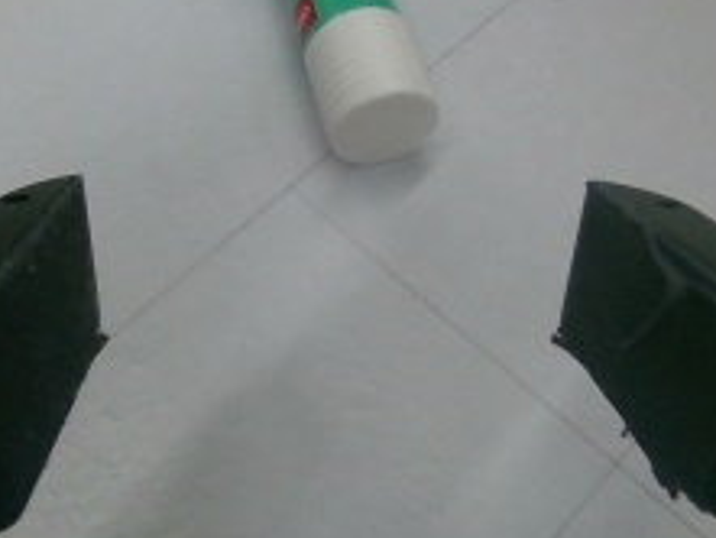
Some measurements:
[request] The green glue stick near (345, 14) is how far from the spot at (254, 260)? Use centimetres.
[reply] 5.9 cm
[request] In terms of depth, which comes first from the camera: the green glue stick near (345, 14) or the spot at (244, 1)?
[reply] the green glue stick near (345, 14)
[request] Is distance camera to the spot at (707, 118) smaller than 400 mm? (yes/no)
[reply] yes
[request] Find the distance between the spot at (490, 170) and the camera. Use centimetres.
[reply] 17.3 cm
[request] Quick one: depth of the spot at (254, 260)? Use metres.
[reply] 0.159 m
